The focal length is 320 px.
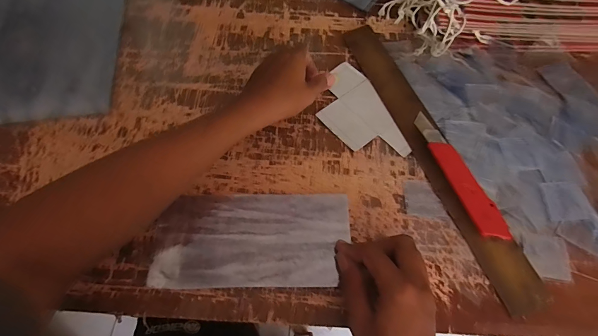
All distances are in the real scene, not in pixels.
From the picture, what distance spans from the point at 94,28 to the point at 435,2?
0.522m

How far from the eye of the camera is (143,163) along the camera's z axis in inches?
11.71

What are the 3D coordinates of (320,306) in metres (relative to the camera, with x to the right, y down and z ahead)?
(0.023, 0.149, 0.343)

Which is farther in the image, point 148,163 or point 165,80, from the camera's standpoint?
point 165,80

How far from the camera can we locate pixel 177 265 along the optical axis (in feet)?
1.152

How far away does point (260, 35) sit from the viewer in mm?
521

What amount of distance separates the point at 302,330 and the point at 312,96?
0.918 m

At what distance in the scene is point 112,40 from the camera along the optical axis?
1.636ft

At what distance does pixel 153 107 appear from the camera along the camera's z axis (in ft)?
1.480

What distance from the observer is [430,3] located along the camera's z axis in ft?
1.563

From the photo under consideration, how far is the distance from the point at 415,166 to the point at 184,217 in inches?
11.56

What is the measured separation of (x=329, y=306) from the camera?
0.342 m

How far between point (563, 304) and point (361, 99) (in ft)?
1.083

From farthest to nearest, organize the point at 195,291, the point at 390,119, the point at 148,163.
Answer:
the point at 390,119, the point at 195,291, the point at 148,163

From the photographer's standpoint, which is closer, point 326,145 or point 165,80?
point 326,145

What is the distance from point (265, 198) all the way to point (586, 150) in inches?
16.67

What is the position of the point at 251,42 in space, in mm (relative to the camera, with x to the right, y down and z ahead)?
(-76, -201, 512)

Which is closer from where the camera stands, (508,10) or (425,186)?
(425,186)

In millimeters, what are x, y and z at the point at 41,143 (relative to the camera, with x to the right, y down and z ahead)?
(-335, -32, 417)

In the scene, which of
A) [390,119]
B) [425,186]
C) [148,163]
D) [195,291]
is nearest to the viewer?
[148,163]

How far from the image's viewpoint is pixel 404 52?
50.3 centimetres

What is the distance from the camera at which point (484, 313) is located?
0.336 meters

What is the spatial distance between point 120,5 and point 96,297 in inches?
18.05
